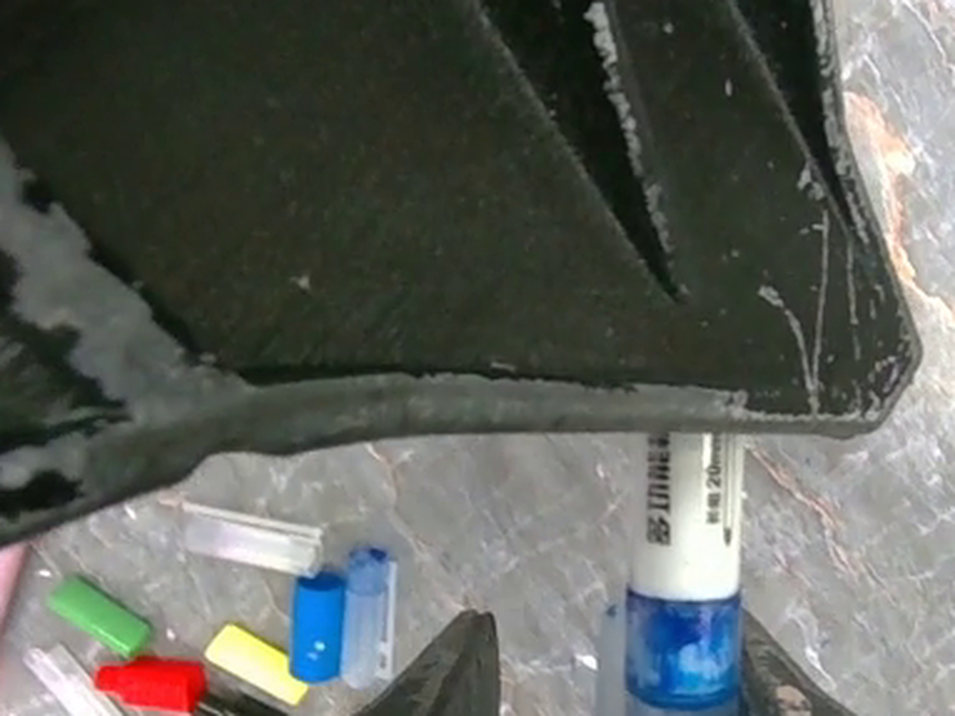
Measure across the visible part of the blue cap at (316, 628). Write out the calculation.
True span ≈ 3.4 cm
Edges: (314, 682), (320, 573)
Span in pixels = √((320 - 314)² + (682 - 573)²) = 109 px
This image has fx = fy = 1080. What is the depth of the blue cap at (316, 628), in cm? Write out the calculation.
Distance = focal length · true span / span in pixels = 1080 · 3.4 / 109 = 33.7 cm
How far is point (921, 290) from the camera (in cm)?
27.3
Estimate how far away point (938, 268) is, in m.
0.271
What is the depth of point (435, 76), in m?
0.068
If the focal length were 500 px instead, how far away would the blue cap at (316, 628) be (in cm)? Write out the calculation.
Distance = focal length · true span / span in pixels = 500 · 3.4 / 109 = 15.6 cm
